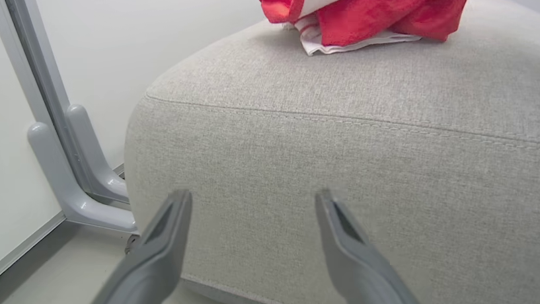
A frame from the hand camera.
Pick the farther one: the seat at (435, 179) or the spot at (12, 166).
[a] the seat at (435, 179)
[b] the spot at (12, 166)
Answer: b
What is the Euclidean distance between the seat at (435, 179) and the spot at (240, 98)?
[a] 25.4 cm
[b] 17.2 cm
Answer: b
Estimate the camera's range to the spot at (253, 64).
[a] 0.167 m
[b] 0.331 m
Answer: b
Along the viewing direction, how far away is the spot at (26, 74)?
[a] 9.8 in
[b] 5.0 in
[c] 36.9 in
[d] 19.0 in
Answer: d
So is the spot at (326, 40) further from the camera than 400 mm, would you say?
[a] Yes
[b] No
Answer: b
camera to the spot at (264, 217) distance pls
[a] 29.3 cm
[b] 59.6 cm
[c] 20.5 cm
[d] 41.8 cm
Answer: a
